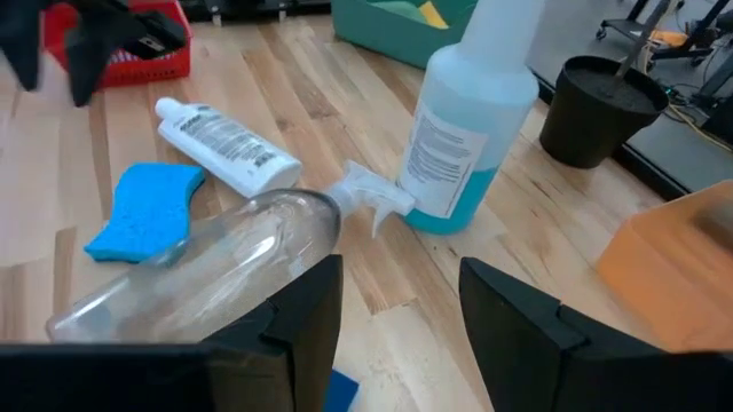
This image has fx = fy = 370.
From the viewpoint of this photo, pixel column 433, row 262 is 350 mm away.
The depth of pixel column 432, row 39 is 533 mm.
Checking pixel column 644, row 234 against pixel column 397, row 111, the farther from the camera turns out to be pixel column 397, row 111.
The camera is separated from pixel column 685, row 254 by 399 mm.
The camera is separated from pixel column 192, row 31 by 575 mm.
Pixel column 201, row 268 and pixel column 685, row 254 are 481 mm apart.
